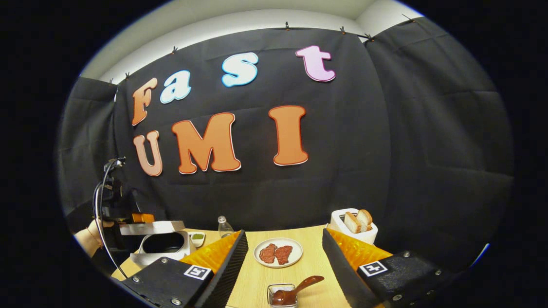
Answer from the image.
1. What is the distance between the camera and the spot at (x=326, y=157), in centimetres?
Estimated at 67.7 centimetres.
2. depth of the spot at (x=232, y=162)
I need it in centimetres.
I'd say 70.0 centimetres.
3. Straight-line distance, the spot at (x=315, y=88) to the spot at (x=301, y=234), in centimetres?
~77.0 centimetres
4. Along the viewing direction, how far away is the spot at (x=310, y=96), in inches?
Around 26.0 inches.
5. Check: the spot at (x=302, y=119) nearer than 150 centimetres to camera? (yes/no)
Yes.
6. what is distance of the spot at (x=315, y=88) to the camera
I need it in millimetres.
Maybe 657 millimetres.
